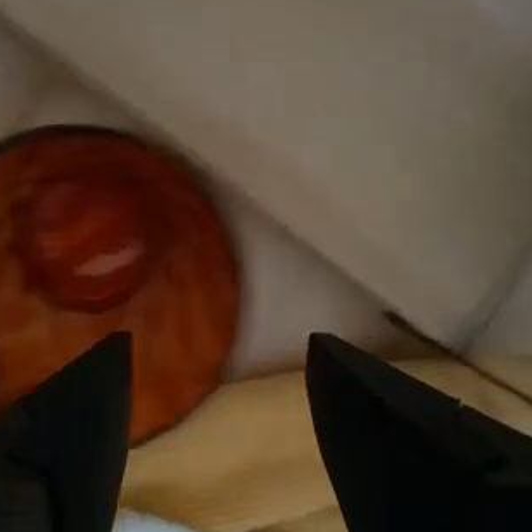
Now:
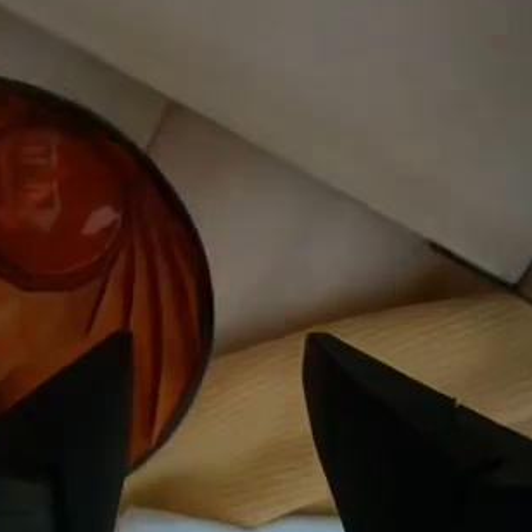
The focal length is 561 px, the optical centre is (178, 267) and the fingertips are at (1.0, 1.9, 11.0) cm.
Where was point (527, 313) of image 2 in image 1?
[464, 374]
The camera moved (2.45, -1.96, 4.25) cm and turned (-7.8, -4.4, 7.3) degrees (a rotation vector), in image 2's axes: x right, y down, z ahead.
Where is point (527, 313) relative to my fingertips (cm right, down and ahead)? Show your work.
In image 1: (464, 374)
Lens distortion: small
With the camera's turn undone = (464, 374) rotated by (7.8, 4.4, -7.3) degrees = (523, 259)
Disparity in y = 259 − 313 = -54 px
Pixels from centre = 259 − 267 = -8 px
Depth = (focal length × move down − pixels from centre × move ahead) / disparity = (561 × (-1.96) − (-8) × 4.25) / (-54) = (-1099.56 − (-34)) / (-54) = -1065.56 / (-54) = 19.7 cm
Right of the camera ≈ 12.4 cm
Down from the camera ≈ 1.6 cm
Offset = (right, down, depth) − fingertips = (12.4, 1.6, 19.7) − (1.0, 1.9, 11.0) = (11.4, -0.3, 8.7) cm
If I closed now, would that point be between the fingertips? no
